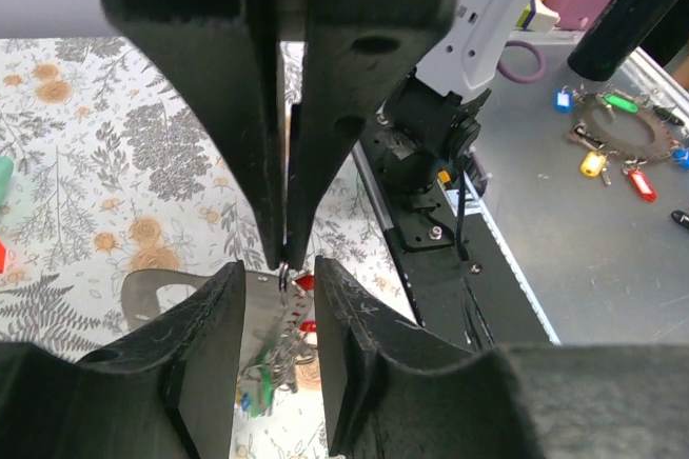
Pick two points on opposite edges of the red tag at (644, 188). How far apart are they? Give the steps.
Actual size ~ 4.6 cm
Opposite edges: (633, 169), (651, 201)
Apparent size = sqrt((651 - 633)**2 + (201 - 169)**2) = 37 px
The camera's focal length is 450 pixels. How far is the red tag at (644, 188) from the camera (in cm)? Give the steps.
Depth = focal length * actual size / apparent size = 450 * 4.6 / 37 = 55.9 cm
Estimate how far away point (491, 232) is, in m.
0.497
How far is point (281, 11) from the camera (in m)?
0.083
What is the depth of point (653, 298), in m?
0.474
